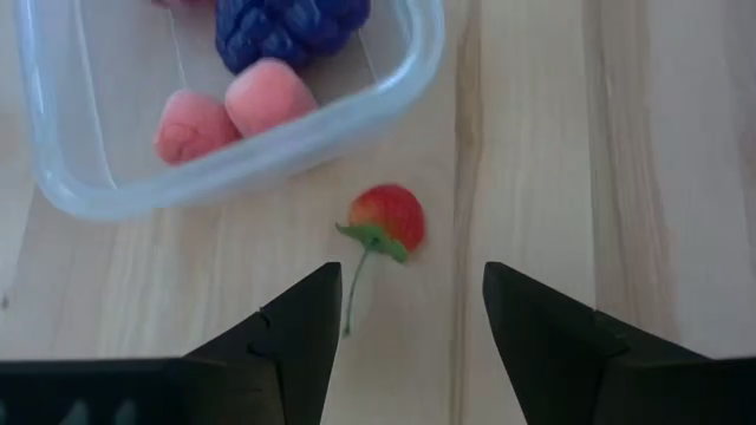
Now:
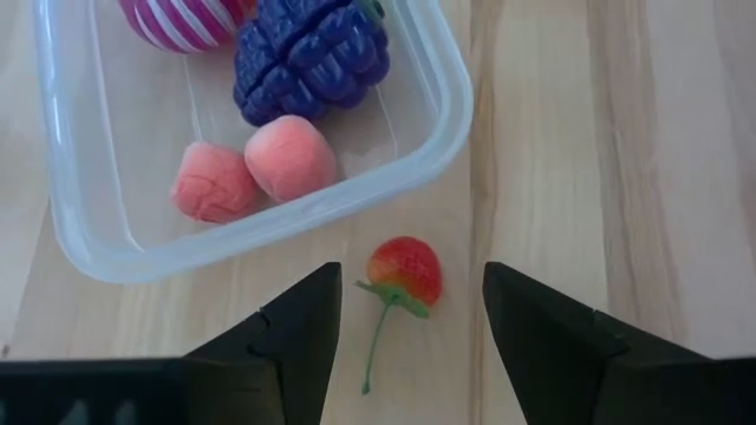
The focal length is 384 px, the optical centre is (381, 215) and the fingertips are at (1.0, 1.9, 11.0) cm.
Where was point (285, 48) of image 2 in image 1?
out of view
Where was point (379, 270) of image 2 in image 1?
[360, 215]
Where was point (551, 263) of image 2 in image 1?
[536, 212]
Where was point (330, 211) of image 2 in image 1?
[305, 143]
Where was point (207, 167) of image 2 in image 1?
[188, 114]
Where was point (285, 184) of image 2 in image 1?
[264, 127]
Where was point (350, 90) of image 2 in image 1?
[330, 34]
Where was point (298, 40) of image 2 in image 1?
out of view
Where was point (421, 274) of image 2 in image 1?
[403, 218]
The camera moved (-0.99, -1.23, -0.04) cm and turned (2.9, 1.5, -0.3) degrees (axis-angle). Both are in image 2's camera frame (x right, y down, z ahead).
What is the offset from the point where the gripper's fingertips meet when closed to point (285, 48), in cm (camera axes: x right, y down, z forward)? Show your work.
In image 1: out of view, so can't triangulate
Estimated depth ~ 12.4 cm
Right of the camera = (x - centre x) * depth / focal length = (285 - 381) * 12.4 / 384 = -3.1 cm
Down from the camera = (y - centre y) * depth / focal length = (48 - 215) * 12.4 / 384 = -5.4 cm
Offset = (right, down, depth) - fingertips = (-3.1, -5.4, 12.4) - (1.0, 1.9, 11.0) = (-4.1, -7.3, 1.4) cm
If I closed now, would that point be between the fingertips? no
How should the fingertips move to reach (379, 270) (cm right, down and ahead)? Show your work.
In image 1: (360, 215)
Lens distortion: small
Corrected for the turn = (360, 215) rotated by (-2.9, -1.5, 0.3) degrees = (350, 234)
Parallax in y = 234 - 270 = -36 px
Pixels from centre = 234 - 215 = 19 px
Depth = (focal length * move down - pixels from centre * move ahead) / parallax = (384 * (-1.23) - 19 * (-0.04)) / (-36) = (-472.32 - (-0.76)) / (-36) = -471.56 / (-36) = 13.1 cm
Right of the camera = (x - centre x) * depth / focal length = (379 - 381) * 13.1 / 384 = -0.1 cm
Down from the camera = (y - centre y) * depth / focal length = (270 - 215) * 13.1 / 384 = 1.9 cm
Offset = (right, down, depth) - fingertips = (-0.1, 1.9, 13.1) - (1.0, 1.9, 11.0) = (-1.1, 0.0, 2.1) cm
If I closed now, would that point be between the fingertips? no
